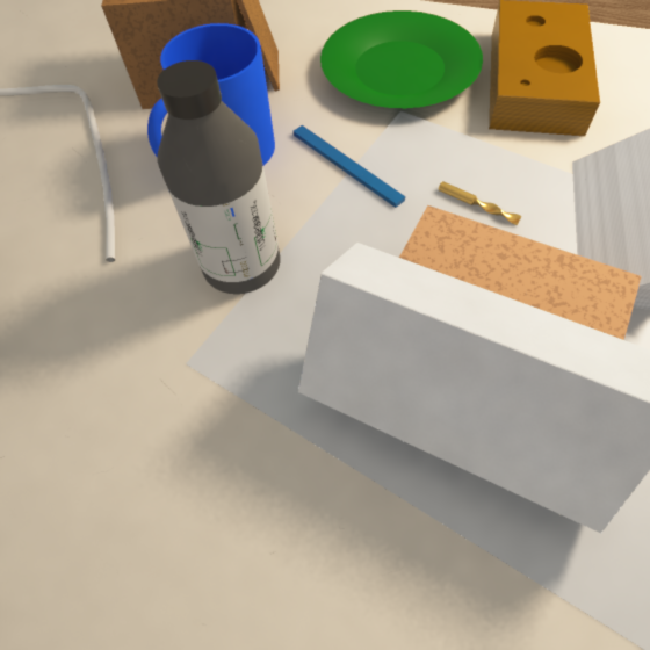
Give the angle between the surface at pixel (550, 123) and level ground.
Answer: Around 90 deg
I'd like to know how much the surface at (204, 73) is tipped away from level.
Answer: Around 0 deg
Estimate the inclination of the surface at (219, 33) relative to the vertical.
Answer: Around 0 deg
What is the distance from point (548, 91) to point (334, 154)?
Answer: Around 7.0in
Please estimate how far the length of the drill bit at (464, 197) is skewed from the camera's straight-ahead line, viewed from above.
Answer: Around 50 deg
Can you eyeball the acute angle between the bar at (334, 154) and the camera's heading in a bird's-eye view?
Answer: Around 39 deg
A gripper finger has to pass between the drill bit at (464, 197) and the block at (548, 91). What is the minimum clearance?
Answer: Around 3.2in
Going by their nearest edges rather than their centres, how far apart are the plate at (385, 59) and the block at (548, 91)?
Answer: Around 0.4in
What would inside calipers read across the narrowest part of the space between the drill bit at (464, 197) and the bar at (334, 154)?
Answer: Around 1.1in
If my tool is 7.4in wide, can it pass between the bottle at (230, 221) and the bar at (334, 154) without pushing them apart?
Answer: No
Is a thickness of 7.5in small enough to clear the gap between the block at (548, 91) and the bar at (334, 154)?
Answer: No
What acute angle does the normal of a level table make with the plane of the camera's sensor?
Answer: Around 59 deg
